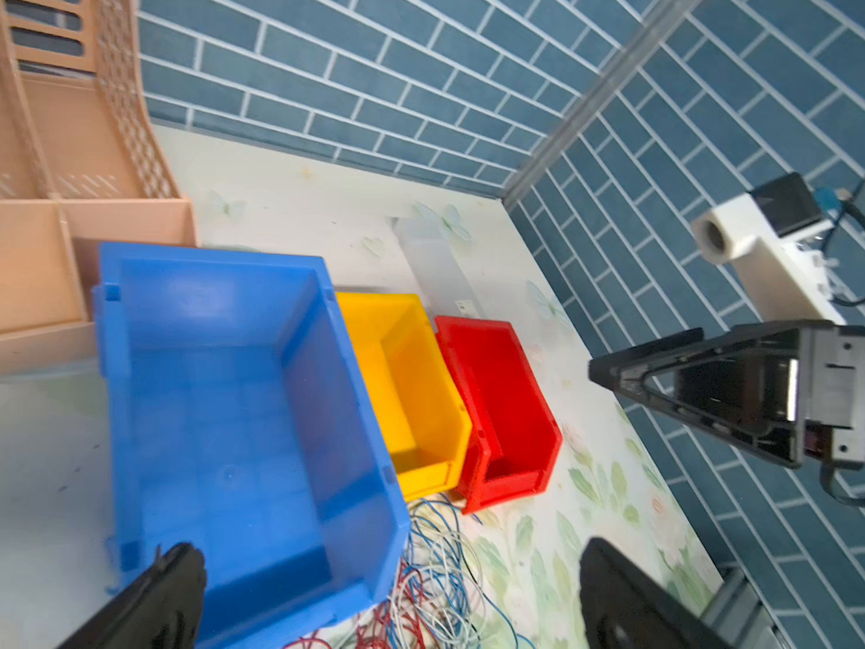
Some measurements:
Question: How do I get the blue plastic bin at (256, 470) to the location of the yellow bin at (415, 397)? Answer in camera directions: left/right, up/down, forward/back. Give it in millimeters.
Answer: 135 millimetres to the right, 40 millimetres up and 88 millimetres forward

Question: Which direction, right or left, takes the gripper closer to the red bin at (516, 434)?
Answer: right

